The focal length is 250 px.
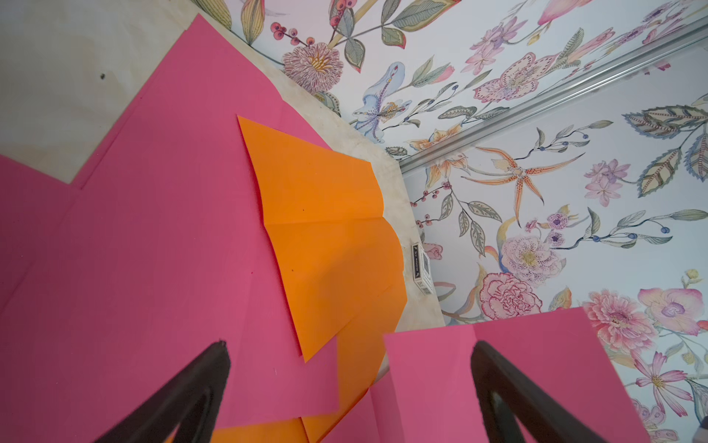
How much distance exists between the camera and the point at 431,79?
0.438 m

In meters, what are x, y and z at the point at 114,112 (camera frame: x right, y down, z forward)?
(-0.142, -0.058, 0.148)

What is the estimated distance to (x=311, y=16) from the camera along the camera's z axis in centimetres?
27.8

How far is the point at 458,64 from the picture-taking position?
41.9cm

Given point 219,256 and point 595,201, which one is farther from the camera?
point 595,201

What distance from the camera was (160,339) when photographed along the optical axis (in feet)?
0.436

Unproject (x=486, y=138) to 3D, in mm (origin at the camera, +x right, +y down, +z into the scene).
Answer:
(370, -198, 673)

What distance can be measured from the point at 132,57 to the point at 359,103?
33.7 centimetres

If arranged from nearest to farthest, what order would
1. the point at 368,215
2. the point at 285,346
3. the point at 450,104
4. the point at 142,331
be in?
the point at 142,331 < the point at 285,346 < the point at 368,215 < the point at 450,104

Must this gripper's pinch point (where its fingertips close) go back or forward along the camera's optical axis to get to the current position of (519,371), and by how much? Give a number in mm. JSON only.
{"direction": "back", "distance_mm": 19}

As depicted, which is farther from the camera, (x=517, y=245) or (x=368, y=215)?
(x=517, y=245)

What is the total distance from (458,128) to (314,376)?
0.650m

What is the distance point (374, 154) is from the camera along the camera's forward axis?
55.3 centimetres

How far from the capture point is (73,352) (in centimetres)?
10.7

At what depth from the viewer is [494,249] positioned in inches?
25.76

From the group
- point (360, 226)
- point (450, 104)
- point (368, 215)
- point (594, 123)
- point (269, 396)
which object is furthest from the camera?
point (594, 123)

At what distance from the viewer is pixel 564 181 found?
0.590 m

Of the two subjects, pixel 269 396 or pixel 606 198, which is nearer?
pixel 269 396

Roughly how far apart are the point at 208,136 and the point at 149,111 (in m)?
0.039

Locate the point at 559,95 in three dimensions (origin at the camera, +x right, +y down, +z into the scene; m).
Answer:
(0.493, -0.267, 0.582)

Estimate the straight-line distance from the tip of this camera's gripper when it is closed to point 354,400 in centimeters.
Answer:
19.8

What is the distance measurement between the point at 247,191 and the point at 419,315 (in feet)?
1.327

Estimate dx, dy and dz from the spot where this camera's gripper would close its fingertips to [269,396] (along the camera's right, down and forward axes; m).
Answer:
(-0.057, 0.068, 0.078)

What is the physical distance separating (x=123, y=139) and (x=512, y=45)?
529mm

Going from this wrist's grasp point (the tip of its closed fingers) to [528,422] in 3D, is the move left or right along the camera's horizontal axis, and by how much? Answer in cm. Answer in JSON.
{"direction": "right", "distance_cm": 4.8}

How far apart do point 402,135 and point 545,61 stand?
0.979 ft

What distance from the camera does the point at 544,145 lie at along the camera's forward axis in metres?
0.614
